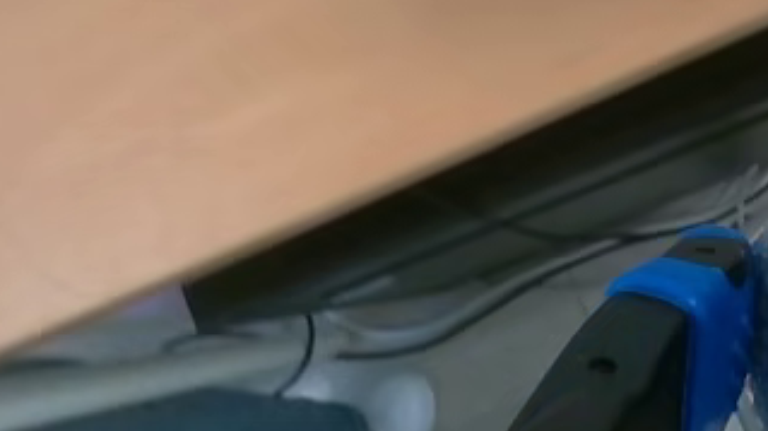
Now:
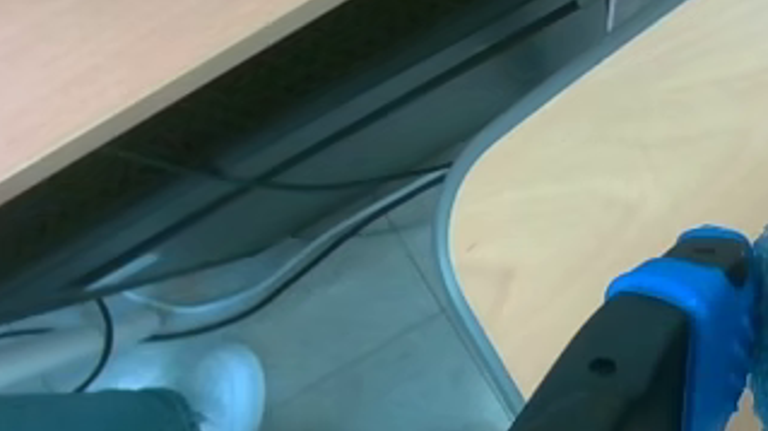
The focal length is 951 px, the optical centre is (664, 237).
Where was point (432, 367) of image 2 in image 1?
hidden
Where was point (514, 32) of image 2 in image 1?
[753, 118]
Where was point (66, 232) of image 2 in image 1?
[342, 248]
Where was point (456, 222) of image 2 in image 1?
hidden
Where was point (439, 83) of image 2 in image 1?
[676, 156]
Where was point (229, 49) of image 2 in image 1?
[551, 108]
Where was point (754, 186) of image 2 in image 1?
out of view
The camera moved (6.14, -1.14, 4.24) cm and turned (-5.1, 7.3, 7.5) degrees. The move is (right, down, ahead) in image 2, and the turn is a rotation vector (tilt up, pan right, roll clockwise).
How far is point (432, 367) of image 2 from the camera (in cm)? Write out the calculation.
Same point in image 1: hidden, so can't triangulate
Depth ≈ 116.0 cm
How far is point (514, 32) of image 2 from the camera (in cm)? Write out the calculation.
Same point in image 1: (753, 118)
Lens distortion: small
Corrected for the turn = (753, 118) rotated by (5.1, -7.3, -7.5) degrees = (610, 29)
Parallax in x = 610 - 514 = 96 px
Pixels from centre = 610 - 664 = -54 px
Depth = (focal length × move right - pixels from centre × move ahead) / parallax = (951 × 6.14 - (-54) × 4.24) / 96 = (5839.14 - (-228.96)) / 96 = 6068.1 / 96 = 63.2 cm
